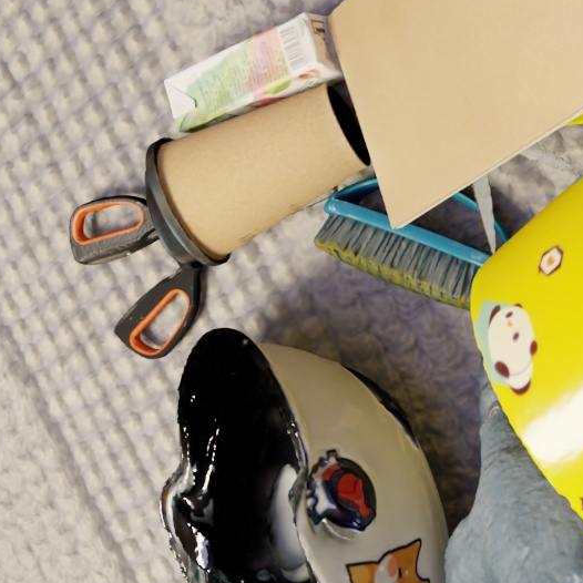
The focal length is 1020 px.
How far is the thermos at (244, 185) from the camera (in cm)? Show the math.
Opposite edges: (153, 222), (367, 147)
True span across the view ≈ 14.9 cm
Span in the image = √((367 - 153)² + (222 - 147)²) = 227 px
Depth = focal length · true span / span in the image = 1020 · 14.9 / 227 = 67.0 cm
